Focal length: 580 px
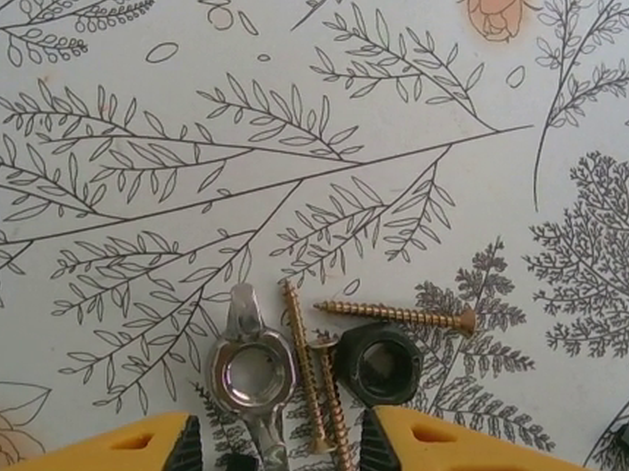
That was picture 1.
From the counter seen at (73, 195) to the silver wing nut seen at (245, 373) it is 5.5 cm.
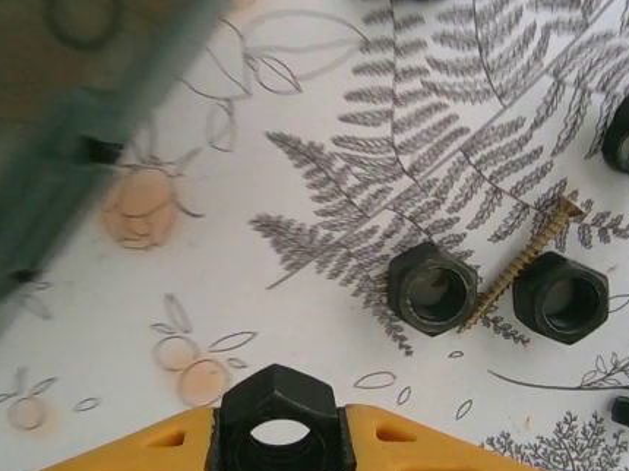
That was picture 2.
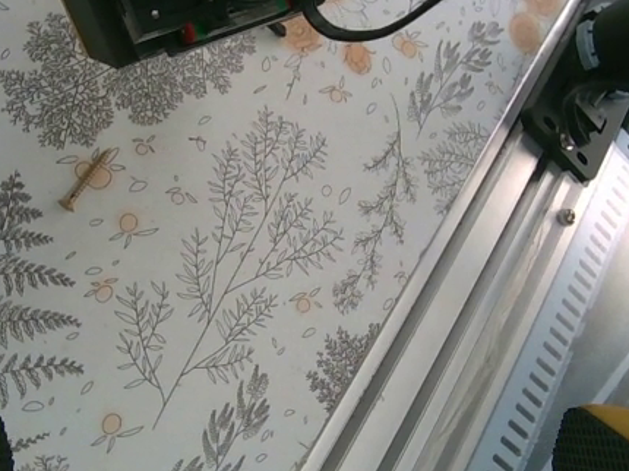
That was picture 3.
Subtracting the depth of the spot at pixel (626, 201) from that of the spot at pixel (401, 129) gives -8.9 cm.
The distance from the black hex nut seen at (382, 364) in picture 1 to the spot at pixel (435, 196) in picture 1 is 4.4 cm.
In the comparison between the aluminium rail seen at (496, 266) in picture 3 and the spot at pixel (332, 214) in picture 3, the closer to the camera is the spot at pixel (332, 214) in picture 3.
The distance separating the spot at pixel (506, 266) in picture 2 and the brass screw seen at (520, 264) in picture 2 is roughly 0.4 cm.
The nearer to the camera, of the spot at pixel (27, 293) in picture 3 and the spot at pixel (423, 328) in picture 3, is the spot at pixel (27, 293) in picture 3.
